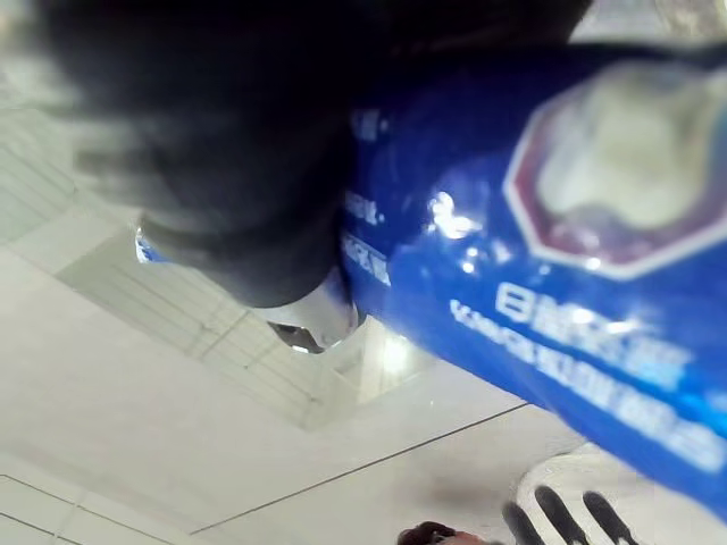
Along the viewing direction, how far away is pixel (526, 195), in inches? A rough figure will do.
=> 2 inches
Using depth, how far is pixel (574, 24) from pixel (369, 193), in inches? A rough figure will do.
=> 2 inches
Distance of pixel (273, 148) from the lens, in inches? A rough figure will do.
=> 2 inches
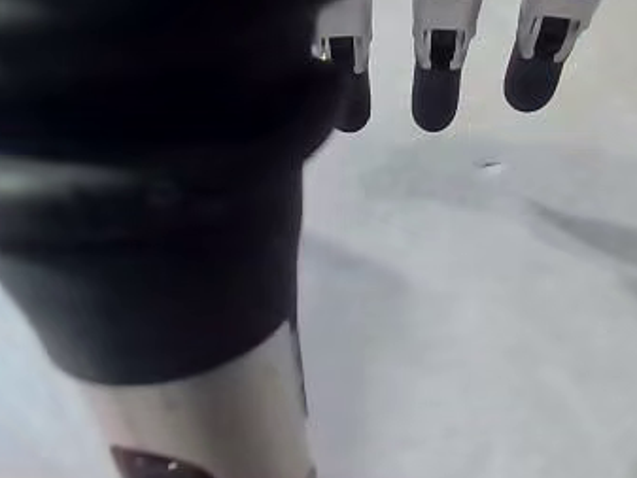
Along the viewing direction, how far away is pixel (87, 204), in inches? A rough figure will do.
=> 2 inches
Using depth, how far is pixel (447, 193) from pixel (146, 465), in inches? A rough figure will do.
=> 6 inches
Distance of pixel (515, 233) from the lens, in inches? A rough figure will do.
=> 8 inches
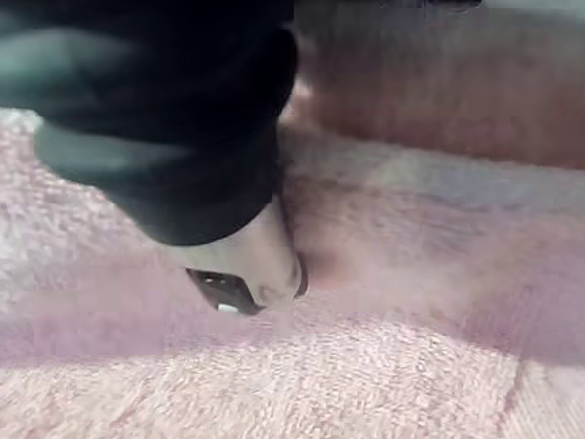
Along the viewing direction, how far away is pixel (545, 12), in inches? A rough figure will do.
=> 4 inches
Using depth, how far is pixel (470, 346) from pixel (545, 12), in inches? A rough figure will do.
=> 4 inches
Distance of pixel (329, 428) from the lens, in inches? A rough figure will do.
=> 5 inches
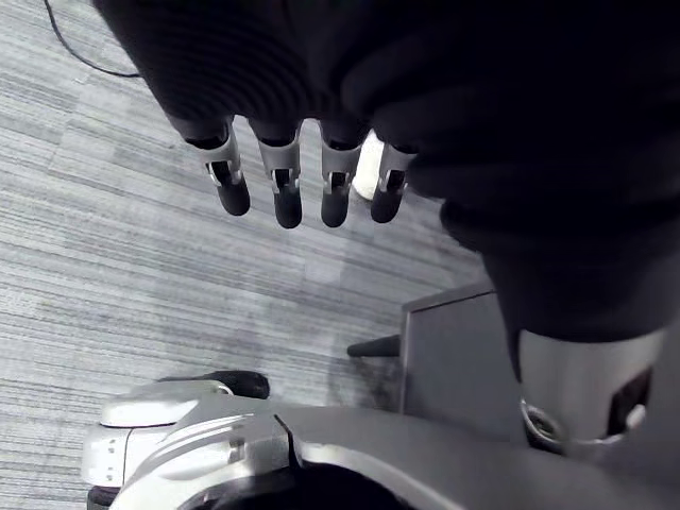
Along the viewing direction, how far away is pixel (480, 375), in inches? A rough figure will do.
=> 12 inches
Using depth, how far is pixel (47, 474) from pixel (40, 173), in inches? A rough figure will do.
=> 19 inches
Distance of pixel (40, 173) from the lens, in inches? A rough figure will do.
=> 21 inches
